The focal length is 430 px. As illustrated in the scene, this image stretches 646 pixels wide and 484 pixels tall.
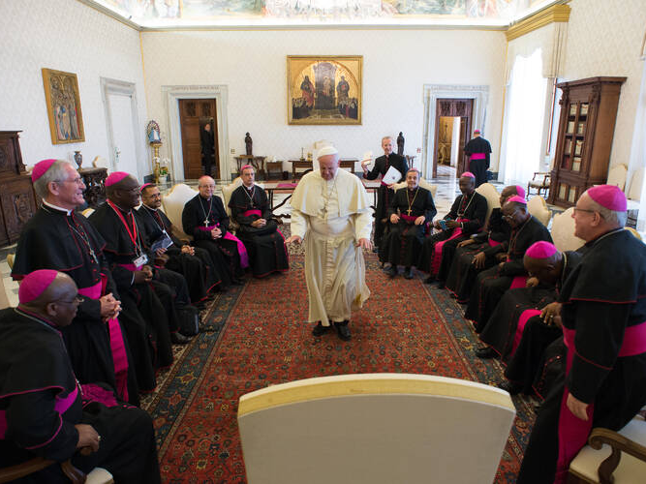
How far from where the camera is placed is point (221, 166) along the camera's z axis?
15.6 m

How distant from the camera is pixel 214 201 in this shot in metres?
5.86

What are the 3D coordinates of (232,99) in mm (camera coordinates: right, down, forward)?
(-3152, -5005, 14971)

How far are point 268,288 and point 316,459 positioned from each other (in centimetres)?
482

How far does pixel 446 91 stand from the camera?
14812 millimetres

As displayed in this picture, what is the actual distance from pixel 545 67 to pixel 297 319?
11.2 metres

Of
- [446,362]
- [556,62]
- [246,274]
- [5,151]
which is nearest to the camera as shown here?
[446,362]

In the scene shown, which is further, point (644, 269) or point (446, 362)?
point (446, 362)

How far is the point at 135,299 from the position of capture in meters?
3.64

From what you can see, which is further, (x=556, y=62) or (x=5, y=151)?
(x=556, y=62)

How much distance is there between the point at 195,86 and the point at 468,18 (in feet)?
31.5

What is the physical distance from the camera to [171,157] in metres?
15.5

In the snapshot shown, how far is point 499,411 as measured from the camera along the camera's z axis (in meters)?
1.00

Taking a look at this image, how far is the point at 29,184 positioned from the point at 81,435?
27.2 ft

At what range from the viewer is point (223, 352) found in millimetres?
4144

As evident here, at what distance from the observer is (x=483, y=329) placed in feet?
13.6

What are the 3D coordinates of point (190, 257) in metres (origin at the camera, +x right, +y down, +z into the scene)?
(-1.61, 0.18, 5.19)

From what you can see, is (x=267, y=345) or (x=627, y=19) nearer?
(x=267, y=345)

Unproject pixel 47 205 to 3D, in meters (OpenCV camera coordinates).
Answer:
(-1.71, -0.23, 2.67)

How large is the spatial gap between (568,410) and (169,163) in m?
15.5

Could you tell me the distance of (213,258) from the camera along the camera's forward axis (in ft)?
18.5

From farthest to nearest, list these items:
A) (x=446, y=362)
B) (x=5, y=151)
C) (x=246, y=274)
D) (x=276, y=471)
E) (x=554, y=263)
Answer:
1. (x=5, y=151)
2. (x=246, y=274)
3. (x=446, y=362)
4. (x=554, y=263)
5. (x=276, y=471)

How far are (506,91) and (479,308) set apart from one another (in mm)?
12855
